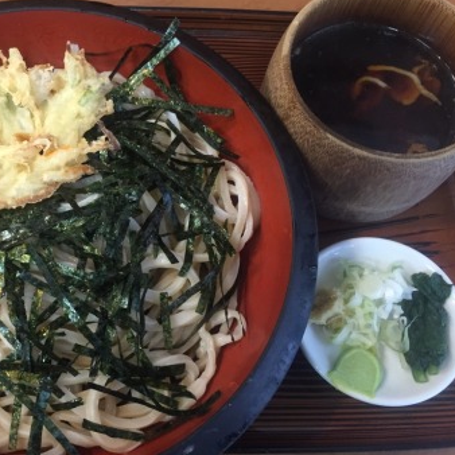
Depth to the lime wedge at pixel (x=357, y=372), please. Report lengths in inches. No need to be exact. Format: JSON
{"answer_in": 18}
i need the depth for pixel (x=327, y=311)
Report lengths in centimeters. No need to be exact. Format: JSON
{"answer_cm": 48}
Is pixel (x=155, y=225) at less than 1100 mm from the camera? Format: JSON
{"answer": true}
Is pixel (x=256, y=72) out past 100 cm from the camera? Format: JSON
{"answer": false}
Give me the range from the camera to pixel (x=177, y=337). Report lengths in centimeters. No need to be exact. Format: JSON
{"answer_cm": 46}
